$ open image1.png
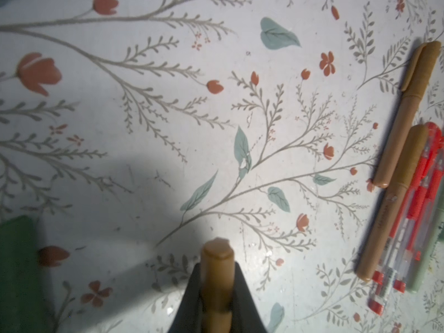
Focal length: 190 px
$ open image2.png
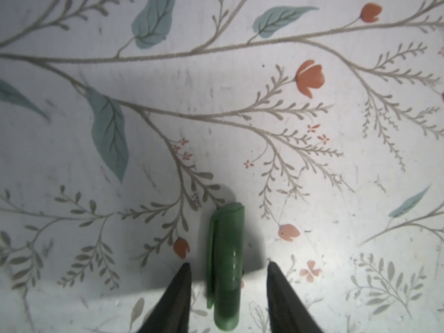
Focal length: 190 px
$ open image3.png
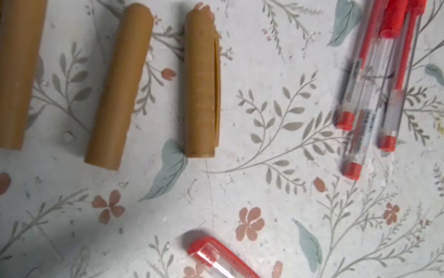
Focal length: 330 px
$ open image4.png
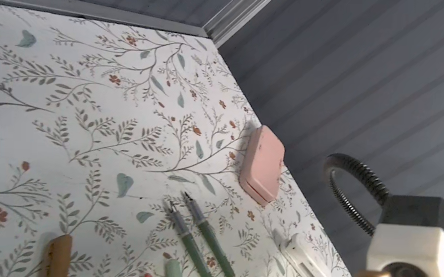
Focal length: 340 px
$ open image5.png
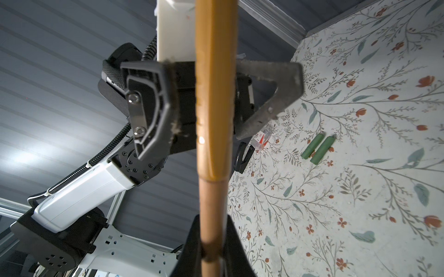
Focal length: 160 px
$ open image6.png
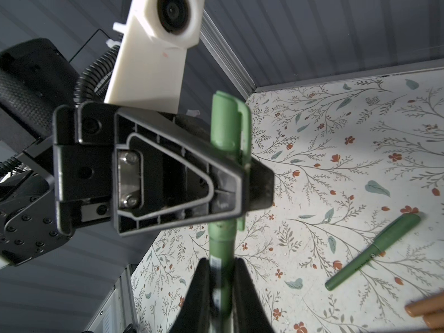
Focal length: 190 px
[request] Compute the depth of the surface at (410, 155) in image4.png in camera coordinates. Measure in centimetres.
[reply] roughly 63.8 centimeters
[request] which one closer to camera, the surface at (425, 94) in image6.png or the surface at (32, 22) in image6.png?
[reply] the surface at (425, 94) in image6.png
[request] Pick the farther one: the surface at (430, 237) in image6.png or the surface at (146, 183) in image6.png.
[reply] the surface at (430, 237) in image6.png
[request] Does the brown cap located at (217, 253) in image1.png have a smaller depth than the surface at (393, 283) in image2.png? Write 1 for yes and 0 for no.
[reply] 1
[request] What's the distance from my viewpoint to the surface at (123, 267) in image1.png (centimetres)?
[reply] roughly 9.0 centimeters
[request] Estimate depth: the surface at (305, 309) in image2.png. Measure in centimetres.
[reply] roughly 6.6 centimeters
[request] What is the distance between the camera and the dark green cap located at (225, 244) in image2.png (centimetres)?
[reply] roughly 8.6 centimeters
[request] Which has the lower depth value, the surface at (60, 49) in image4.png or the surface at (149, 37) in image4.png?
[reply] the surface at (60, 49) in image4.png
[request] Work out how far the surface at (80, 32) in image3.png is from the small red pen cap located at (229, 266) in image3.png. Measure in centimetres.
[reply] roughly 11.3 centimeters
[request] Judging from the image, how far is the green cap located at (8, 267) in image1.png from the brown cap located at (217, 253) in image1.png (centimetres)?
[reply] roughly 7.7 centimeters
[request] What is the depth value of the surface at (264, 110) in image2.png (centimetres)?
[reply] roughly 9.0 centimeters
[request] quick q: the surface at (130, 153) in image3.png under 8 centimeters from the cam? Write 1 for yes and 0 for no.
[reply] 0
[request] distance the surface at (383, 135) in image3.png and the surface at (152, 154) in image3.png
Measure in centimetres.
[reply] roughly 14.3 centimeters
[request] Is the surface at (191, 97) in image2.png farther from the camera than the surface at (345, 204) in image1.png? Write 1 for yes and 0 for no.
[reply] 0
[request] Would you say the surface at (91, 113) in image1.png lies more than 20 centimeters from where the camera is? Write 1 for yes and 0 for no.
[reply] 0
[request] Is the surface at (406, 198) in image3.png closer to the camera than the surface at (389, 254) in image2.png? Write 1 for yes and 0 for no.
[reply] 0
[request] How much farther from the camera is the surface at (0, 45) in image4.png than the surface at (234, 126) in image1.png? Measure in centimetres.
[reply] 29.4 centimeters
